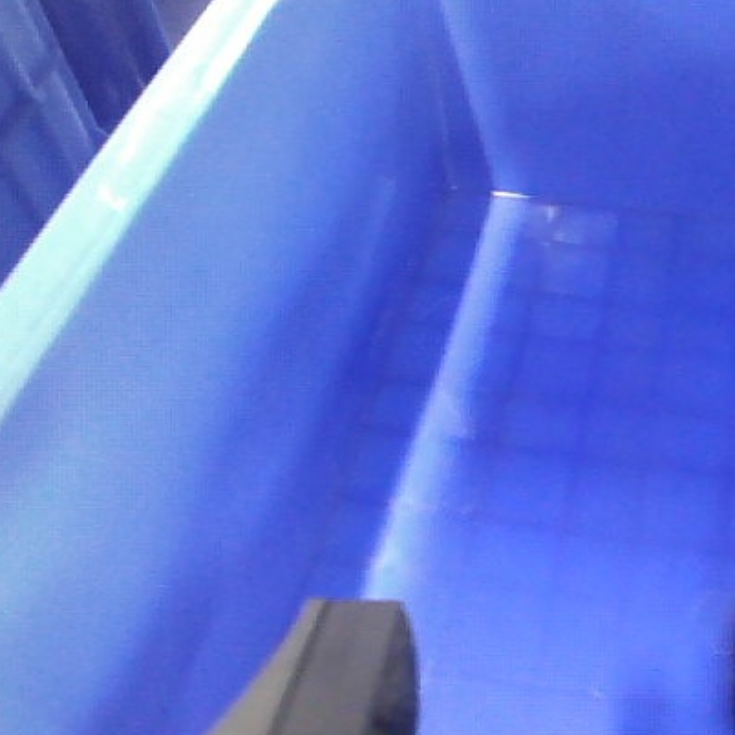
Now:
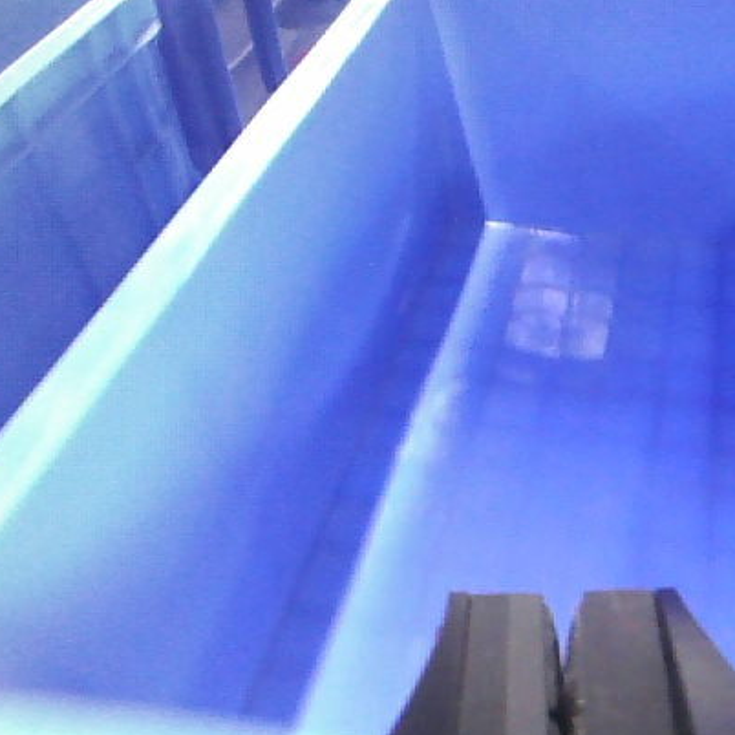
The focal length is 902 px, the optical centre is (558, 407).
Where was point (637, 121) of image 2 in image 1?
[702, 67]
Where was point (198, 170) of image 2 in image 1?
[104, 126]
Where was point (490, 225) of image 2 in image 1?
[499, 196]
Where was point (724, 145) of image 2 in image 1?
out of view
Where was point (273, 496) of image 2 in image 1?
[175, 702]
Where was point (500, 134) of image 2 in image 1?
[512, 80]
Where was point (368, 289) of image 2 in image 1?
[326, 331]
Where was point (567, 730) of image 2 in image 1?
on the gripper
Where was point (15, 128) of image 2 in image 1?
out of view
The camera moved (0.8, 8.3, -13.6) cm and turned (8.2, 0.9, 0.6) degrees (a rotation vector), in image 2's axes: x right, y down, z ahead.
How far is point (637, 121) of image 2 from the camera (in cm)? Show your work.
Same point in image 1: (702, 67)
Lens distortion: small
Corrected for the turn = (702, 67) rotated by (-8.2, -0.9, -0.6) degrees = (679, 207)
Parallax in y = 207 - 121 = 86 px
Pixels from centre = 207 - 407 = -200 px
Depth = (focal length * move down - pixels from centre * move ahead) / parallax = (902 * 8.3 - (-200) * (-13.6)) / 86 = (7486.6 - 2720) / 86 = 4766.6 / 86 = 55.4 cm
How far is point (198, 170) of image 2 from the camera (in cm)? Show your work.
Same point in image 1: (104, 126)
Lens distortion: small
Corrected for the turn = (104, 126) rotated by (-8.2, -0.9, -0.6) degrees = (99, 265)
Parallax in x = 99 - 198 = -99 px
Pixels from centre = 99 - 558 = -459 px
Depth = (focal length * move right - pixels from centre * move ahead) / parallax = (902 * 0.8 - (-459) * (-13.6)) / (-99) = (721.6 - 6242.4) / (-99) = -5520.8 / (-99) = 55.8 cm
